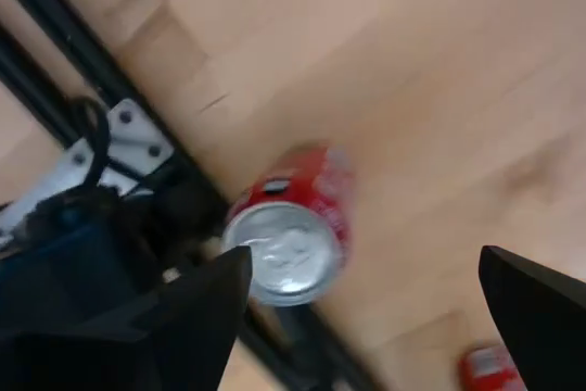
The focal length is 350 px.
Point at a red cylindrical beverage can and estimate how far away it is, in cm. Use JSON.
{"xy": [289, 213], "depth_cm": 16.9}
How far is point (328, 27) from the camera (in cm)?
24.8
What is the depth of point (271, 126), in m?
0.276
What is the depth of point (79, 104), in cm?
26.4
